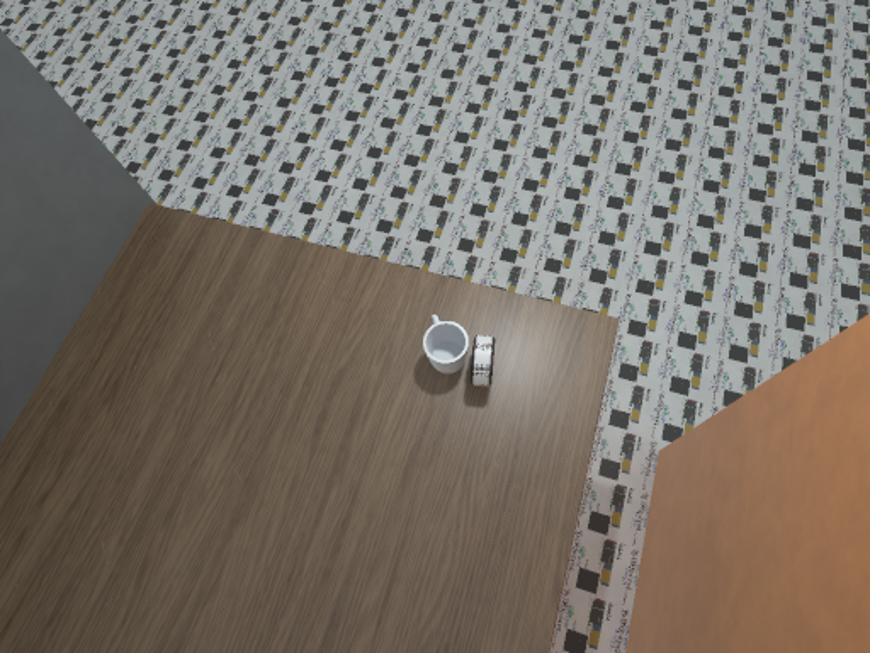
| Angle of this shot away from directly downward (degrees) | 24 |
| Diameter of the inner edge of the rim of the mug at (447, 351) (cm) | 6.6 |
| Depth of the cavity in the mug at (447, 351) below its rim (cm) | 6.6 |
